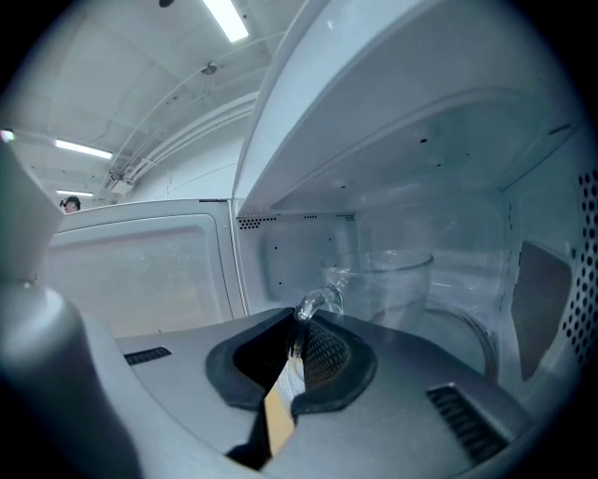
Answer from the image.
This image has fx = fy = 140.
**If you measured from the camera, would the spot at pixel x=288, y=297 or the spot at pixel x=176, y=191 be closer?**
Between the spot at pixel x=176, y=191 and the spot at pixel x=288, y=297, the nearer to the camera turns out to be the spot at pixel x=288, y=297.

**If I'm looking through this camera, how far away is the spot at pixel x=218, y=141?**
The camera's distance to the spot at pixel x=218, y=141 comes out to 2.0 meters.

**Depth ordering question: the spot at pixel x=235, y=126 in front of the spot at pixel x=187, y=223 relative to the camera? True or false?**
False.

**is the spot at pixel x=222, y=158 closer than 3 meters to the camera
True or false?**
True.

